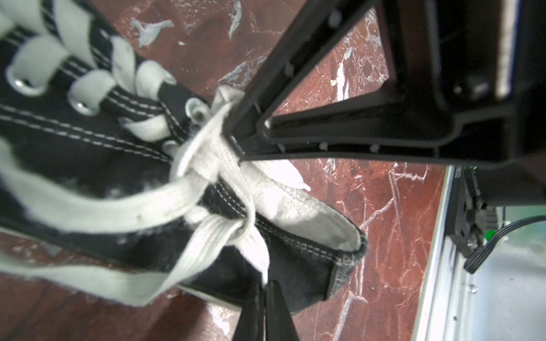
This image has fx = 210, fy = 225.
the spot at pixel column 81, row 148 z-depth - 7.5 cm
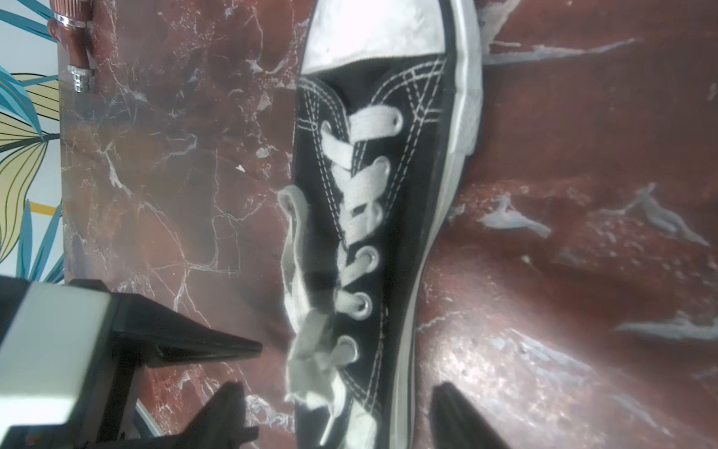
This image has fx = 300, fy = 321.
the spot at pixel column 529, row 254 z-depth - 13.1 cm
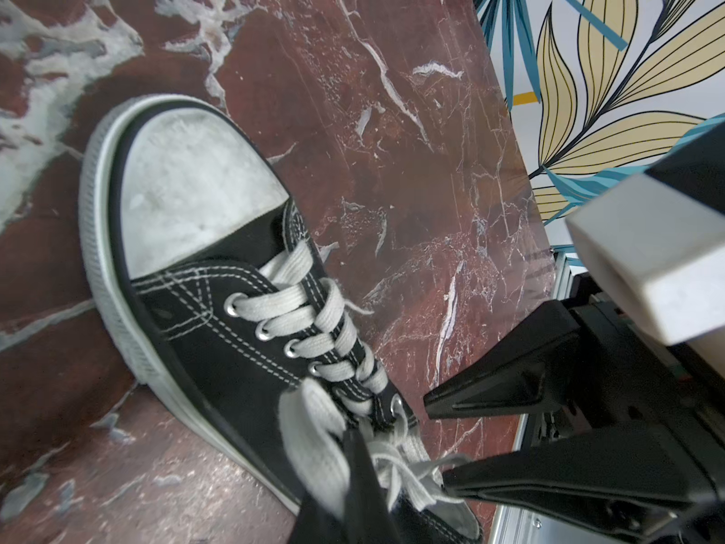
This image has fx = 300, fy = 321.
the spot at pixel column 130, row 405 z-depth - 11.5 cm
